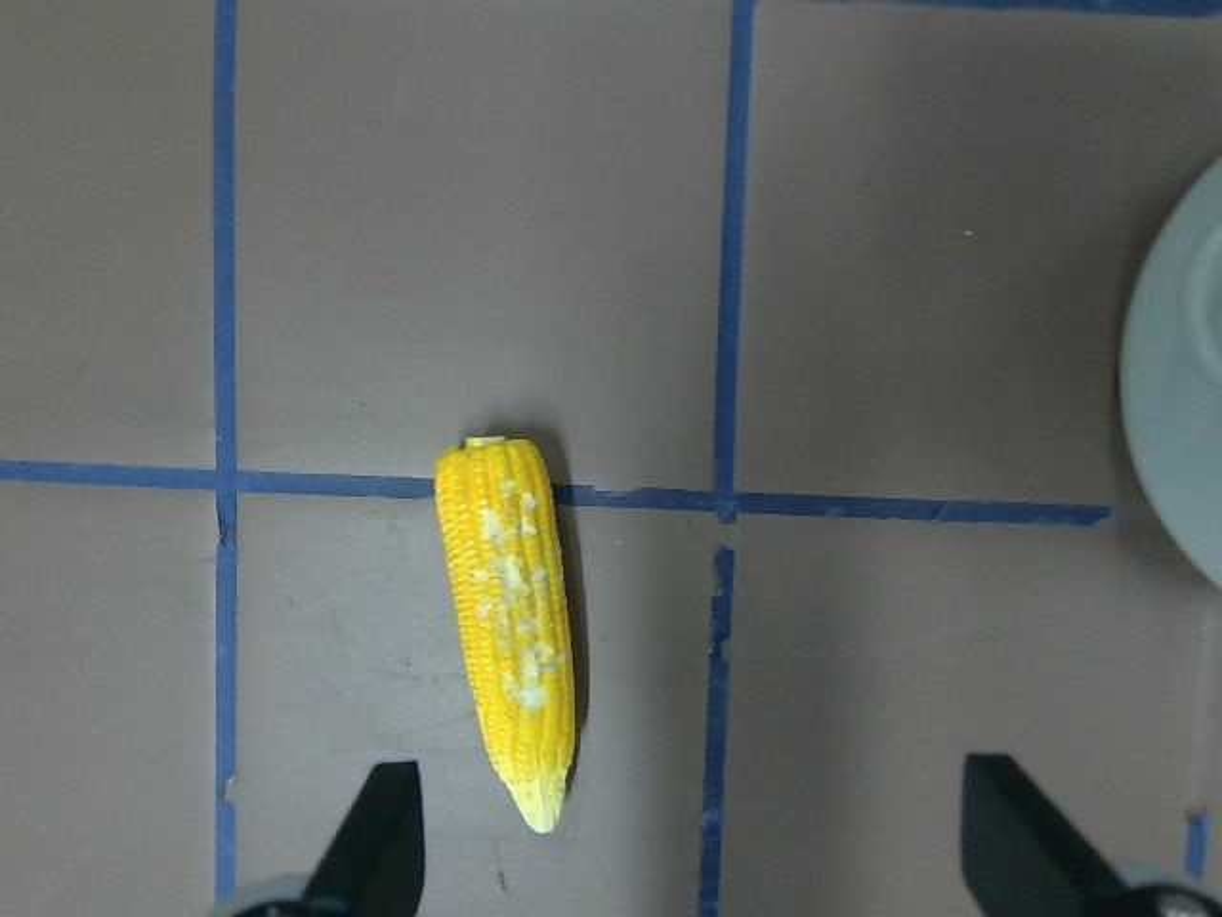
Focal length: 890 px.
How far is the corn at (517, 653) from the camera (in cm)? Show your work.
Physical size ≈ 18.6 cm
Edges: (484, 437), (545, 832)
Apparent size = √((545 - 484)² + (832 - 437)²) = 400 px
Distance = focal length × physical size / apparent size = 890 × 18.6 / 400 = 41.4 cm
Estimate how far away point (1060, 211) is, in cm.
41.0
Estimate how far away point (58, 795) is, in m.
0.438
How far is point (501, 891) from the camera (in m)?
0.442
